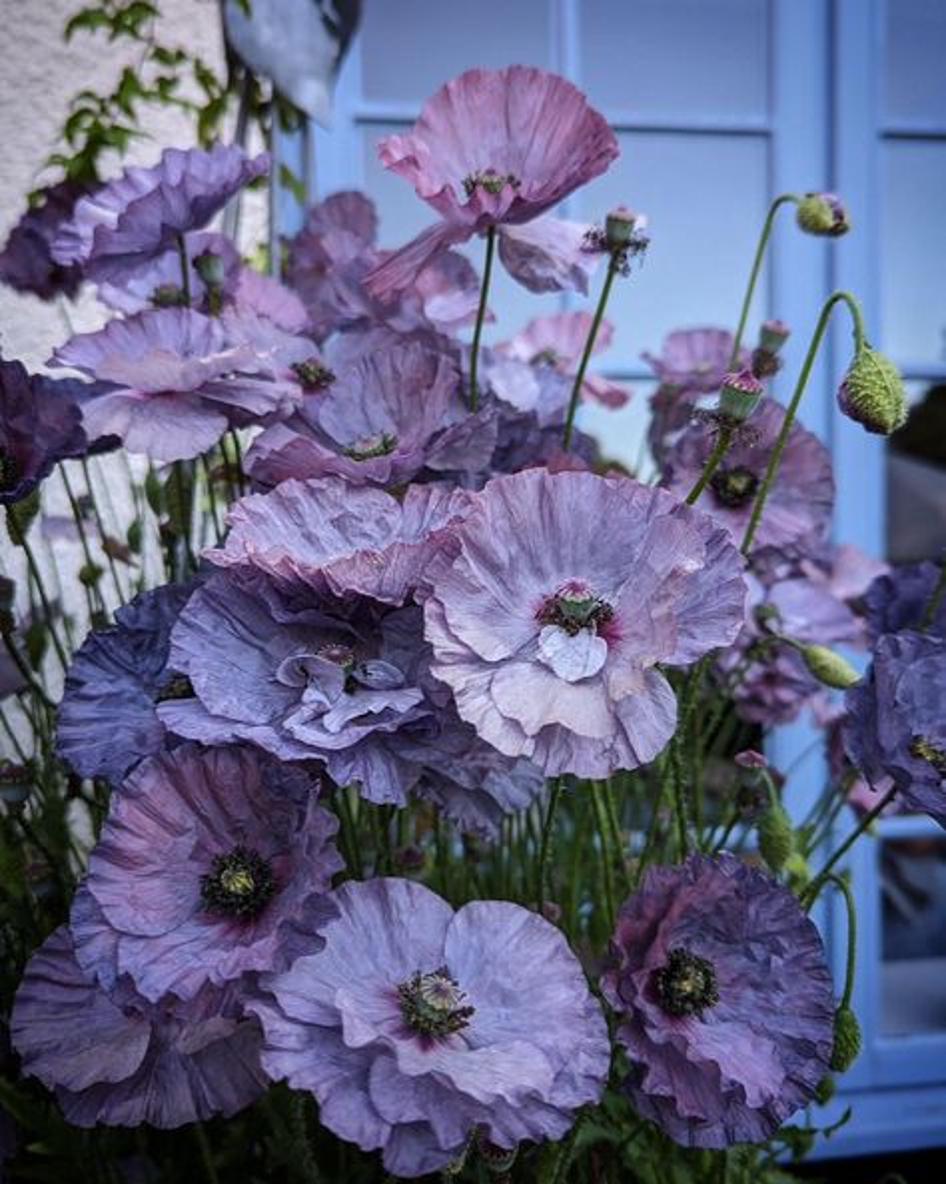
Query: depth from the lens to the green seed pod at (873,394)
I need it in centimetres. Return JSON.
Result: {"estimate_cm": 48.7}
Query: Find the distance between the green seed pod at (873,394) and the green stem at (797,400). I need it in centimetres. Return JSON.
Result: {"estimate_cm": 1.8}
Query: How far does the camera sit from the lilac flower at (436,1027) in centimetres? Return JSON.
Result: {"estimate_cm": 43.9}
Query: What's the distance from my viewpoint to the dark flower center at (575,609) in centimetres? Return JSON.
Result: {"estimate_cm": 45.3}
